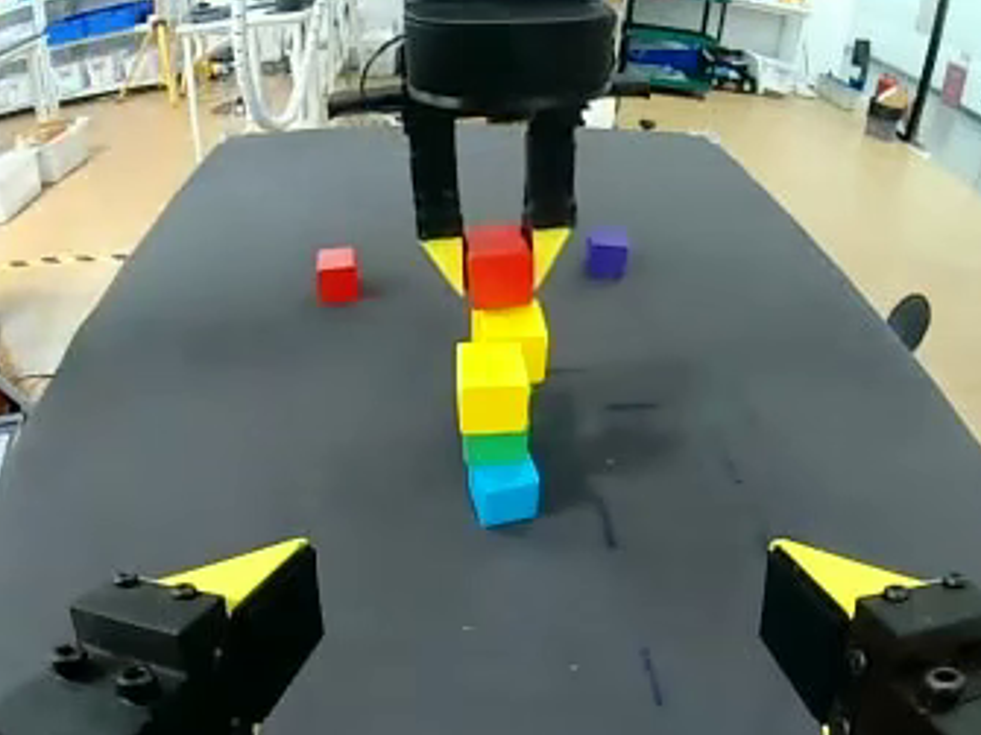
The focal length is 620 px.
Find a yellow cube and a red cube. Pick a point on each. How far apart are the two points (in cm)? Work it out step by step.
Yellow cube: pixel (490, 370), depth ~ 27.0 cm
Red cube: pixel (496, 250), depth ~ 28.7 cm
Offset in the image plane ~ 5.5 cm
Depth offset = 28.7 - 27.0 = 1.7 cm
Total distance = sqrt(offset in the image plane**2 + depth offset**2) = sqrt(5.5**2 + 1.7**2) = 5.8 cm
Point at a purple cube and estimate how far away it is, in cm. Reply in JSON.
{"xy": [607, 250], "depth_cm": 49.6}
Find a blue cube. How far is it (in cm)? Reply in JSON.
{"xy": [502, 487], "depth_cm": 29.2}
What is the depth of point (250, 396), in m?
0.36
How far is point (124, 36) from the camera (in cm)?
316.6
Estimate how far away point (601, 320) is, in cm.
46.2
